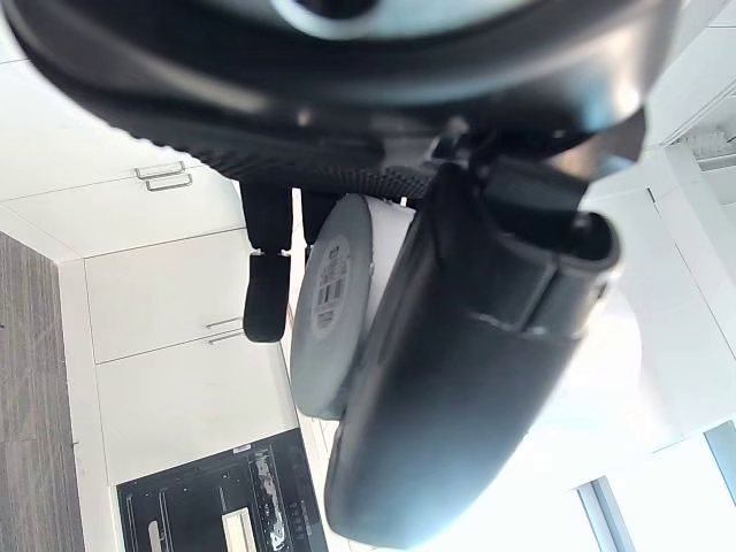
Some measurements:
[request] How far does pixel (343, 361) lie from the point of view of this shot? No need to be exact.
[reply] 9 centimeters.
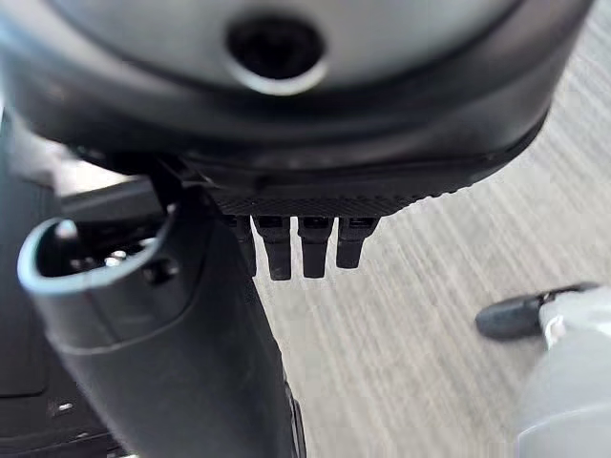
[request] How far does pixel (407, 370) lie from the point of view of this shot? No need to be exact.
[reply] 56 centimeters.
